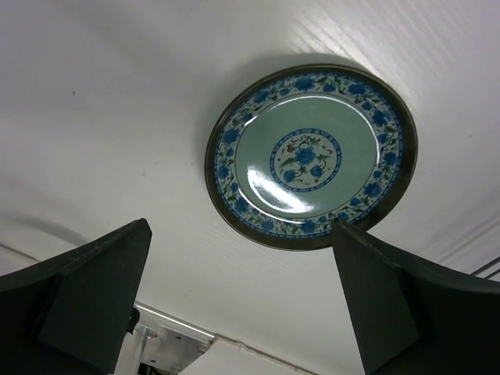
Operator: Is the small teal-patterned plate near (x=313, y=148) on the gripper's right or left side?
Robot: right
